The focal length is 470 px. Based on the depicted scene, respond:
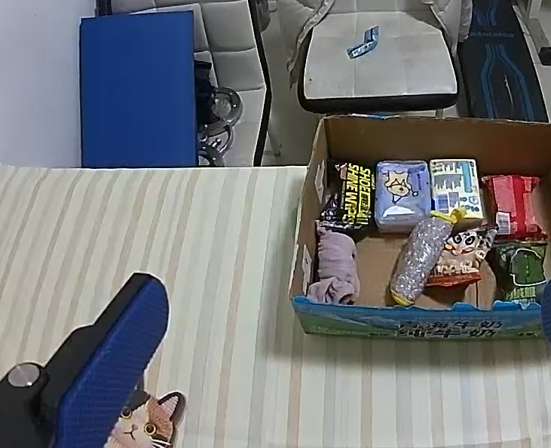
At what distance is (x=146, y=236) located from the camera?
660 millimetres

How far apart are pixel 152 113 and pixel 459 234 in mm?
767

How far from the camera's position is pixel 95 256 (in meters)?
0.655

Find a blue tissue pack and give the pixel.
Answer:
[402,197]

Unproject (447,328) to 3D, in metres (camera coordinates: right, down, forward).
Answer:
(0.180, 0.118, 0.469)

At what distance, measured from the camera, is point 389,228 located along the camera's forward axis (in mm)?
580

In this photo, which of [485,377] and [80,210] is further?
[80,210]

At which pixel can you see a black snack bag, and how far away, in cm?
[353, 206], 57.9 cm

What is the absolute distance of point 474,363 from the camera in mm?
490

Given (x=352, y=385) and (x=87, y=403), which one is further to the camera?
(x=352, y=385)

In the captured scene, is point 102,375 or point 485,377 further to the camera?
point 485,377

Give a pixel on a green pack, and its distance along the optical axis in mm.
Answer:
(519, 272), 482 mm

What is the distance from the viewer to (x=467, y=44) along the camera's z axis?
1.536m

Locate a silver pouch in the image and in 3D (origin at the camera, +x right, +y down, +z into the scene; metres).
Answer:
[415, 261], at (0.161, 0.046, 0.521)

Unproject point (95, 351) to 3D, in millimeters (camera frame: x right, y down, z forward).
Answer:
(-39, 28, 91)

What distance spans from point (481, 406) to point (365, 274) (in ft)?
0.714

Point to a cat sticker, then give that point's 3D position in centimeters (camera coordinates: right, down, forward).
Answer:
[139, 442], at (-17.3, 26.8, 50.3)

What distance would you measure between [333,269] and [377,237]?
3.74 inches

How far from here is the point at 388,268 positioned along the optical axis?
1.859 ft

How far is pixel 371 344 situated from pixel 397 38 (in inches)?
39.78

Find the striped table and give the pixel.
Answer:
(169,272)

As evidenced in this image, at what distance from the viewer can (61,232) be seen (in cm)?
68.7

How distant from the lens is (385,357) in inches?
20.39
